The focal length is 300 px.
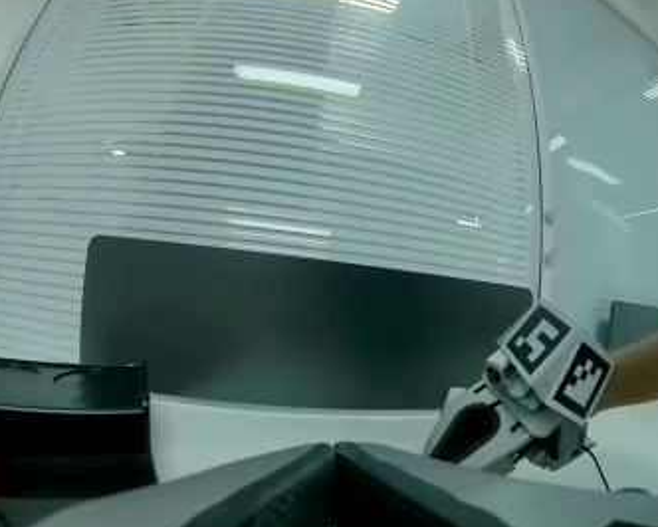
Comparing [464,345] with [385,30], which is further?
[385,30]

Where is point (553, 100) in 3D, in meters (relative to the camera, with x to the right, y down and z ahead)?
(0.588, -0.445, 0.631)

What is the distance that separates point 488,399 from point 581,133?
2.685 ft

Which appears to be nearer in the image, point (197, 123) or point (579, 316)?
point (197, 123)

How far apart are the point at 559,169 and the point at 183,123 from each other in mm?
818

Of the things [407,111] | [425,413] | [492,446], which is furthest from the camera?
[407,111]

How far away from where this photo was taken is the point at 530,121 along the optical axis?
605 mm

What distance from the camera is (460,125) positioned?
568mm

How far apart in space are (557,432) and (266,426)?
13.69 inches

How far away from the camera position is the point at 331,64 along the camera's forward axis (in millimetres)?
537

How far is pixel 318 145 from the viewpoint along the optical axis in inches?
20.21

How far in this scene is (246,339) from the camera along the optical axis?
0.427m

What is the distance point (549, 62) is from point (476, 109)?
39.5cm

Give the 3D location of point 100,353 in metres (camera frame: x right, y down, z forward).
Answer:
(-0.357, 0.134, 0.387)

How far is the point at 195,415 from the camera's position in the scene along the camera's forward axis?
1.237ft

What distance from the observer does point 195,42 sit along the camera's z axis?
0.497 m

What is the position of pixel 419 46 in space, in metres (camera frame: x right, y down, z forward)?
(0.196, -0.487, 0.577)

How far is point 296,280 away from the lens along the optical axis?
0.446 metres

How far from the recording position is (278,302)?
17.30 inches

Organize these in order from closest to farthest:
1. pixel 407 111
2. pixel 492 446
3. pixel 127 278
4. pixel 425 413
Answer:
pixel 492 446 → pixel 127 278 → pixel 425 413 → pixel 407 111

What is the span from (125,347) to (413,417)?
0.480m

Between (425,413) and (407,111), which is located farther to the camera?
(407,111)

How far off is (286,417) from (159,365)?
20.9cm
